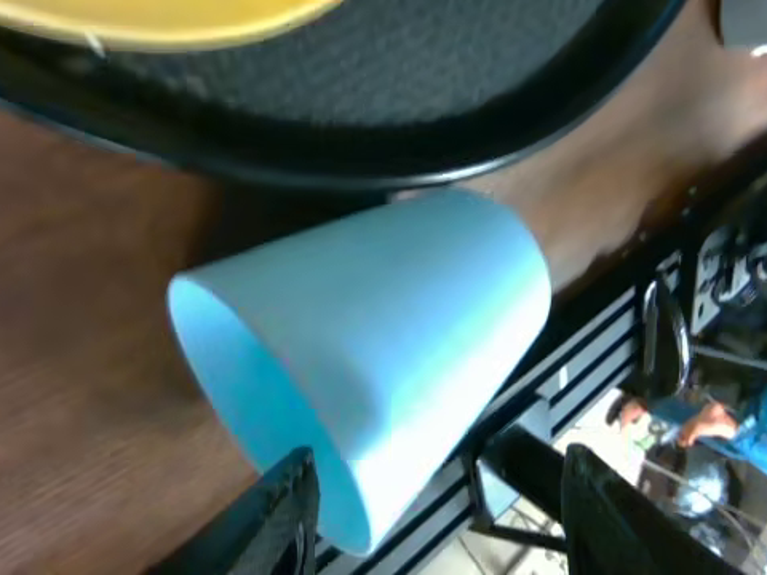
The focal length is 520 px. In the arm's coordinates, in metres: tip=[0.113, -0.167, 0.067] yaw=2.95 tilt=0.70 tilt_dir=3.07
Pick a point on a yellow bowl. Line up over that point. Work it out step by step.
Yellow bowl: pixel (135, 24)
Going straight down, the gripper lands at: (401, 440)
Offset right in the image ≈ -0.030 m
Offset up in the image ≈ 0.075 m
Image right, in the arm's axes = (cos(yaw), sin(yaw)) = (cos(2.95), sin(2.95)) = (-0.982, 0.190)
Image up, in the arm's axes = (-sin(yaw), cos(yaw)) = (-0.190, -0.982)
Move = offset right × image right + offset up × image up = -0.030 × (-0.982, 0.190) + 0.075 × (-0.190, -0.982) = (0.015, -0.079) m
Goal = tip + move = (0.113, -0.167) + (0.015, -0.079) = (0.128, -0.246) m
Distance to move = √(0.015² + (-0.079)²) = 0.080 m
Already lined up (within 0.02 m)? 0.080 ≥ 0.02, so no
